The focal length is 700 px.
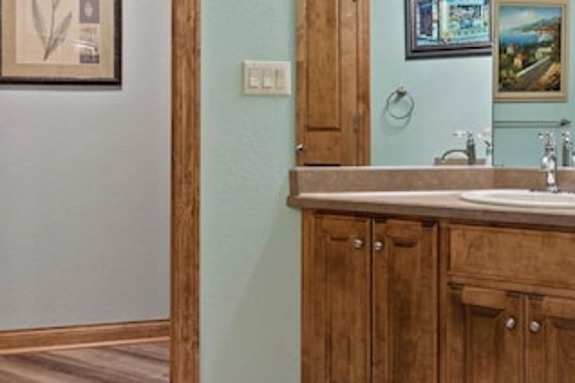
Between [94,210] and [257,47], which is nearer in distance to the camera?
[257,47]

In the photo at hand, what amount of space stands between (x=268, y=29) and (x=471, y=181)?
0.93 meters

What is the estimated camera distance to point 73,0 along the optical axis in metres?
3.47

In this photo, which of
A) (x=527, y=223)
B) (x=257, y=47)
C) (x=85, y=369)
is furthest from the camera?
(x=85, y=369)

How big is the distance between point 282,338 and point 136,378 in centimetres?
94

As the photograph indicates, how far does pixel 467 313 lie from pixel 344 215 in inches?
19.7

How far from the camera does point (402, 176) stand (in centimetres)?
255

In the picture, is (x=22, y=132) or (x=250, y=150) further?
(x=22, y=132)

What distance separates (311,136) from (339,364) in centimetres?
77

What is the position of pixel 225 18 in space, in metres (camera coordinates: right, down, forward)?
(-0.21, -0.58, 2.34)

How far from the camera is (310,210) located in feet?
7.95

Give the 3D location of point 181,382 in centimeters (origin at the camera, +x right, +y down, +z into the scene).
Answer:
(-35, 62, 237)

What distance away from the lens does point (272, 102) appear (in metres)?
2.41

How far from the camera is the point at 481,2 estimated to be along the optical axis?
255 centimetres

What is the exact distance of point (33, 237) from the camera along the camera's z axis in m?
3.51

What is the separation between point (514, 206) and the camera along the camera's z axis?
81.0 inches

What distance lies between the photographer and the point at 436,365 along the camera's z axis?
2.18 metres

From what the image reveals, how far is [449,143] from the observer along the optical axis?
2.59 m

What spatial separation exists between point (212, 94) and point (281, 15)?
0.37m

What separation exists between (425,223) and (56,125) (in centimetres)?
209

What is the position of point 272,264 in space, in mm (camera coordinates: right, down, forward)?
(-51, 248, 2437)

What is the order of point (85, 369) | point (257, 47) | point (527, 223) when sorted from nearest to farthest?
point (527, 223), point (257, 47), point (85, 369)

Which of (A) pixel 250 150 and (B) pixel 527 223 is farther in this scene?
(A) pixel 250 150
